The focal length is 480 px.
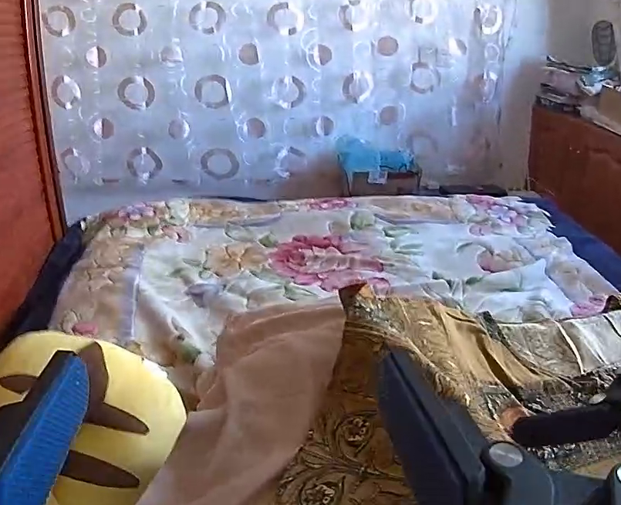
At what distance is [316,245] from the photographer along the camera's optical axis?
3.765 ft

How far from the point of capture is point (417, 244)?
1.158 metres

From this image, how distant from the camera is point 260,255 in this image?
1093mm

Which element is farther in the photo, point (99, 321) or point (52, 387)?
point (99, 321)

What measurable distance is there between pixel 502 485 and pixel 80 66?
2.026 m

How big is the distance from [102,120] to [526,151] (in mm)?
1955

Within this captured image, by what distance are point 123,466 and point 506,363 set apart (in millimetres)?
320

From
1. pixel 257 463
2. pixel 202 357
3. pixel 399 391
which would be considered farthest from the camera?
pixel 202 357

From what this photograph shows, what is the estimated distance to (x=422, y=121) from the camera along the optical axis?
1997 millimetres

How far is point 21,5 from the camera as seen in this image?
2.580 feet

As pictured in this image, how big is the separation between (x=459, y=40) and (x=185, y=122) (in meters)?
1.228

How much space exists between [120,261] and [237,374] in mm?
766

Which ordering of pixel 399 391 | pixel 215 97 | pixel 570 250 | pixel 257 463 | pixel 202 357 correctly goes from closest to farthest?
pixel 399 391 < pixel 257 463 < pixel 202 357 < pixel 570 250 < pixel 215 97

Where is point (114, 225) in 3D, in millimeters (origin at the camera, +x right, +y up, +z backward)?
(-498, 69, -1147)

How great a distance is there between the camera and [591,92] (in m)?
1.700

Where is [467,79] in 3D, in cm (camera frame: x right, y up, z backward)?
(71.1, 74.2, -193.4)

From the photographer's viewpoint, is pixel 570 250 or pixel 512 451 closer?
pixel 512 451

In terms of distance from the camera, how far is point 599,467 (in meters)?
0.245

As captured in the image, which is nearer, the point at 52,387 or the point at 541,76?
the point at 52,387

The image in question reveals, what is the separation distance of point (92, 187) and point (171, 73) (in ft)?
1.970

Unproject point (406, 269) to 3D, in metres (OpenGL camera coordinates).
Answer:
(0.212, -0.038, -1.041)

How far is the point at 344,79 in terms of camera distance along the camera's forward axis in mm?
1883

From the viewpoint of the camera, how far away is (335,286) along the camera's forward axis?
3.171 feet
